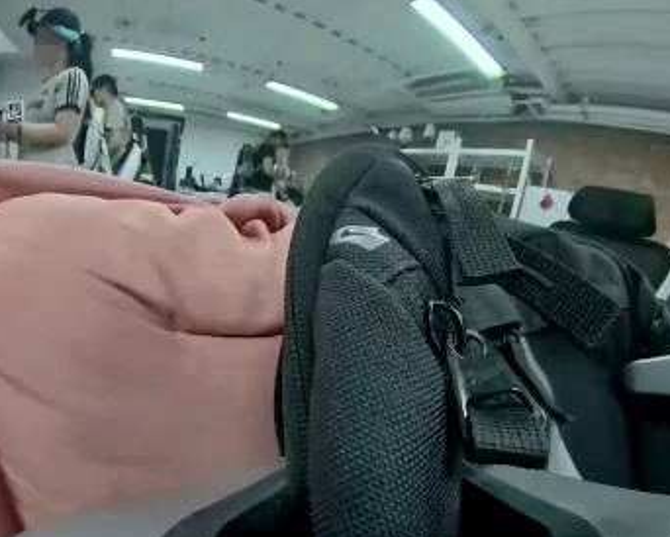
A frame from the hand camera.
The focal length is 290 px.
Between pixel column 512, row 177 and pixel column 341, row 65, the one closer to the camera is pixel column 512, row 177.
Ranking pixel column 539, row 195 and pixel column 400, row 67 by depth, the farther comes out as pixel column 400, row 67.
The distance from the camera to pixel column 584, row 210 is 0.96 meters.
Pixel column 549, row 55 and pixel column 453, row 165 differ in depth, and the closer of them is pixel column 549, row 55.
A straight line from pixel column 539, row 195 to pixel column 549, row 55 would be 1.53 meters long.
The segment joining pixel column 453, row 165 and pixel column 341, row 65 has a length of 2.23 meters.
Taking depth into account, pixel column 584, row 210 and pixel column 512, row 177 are 2.60 meters apart.
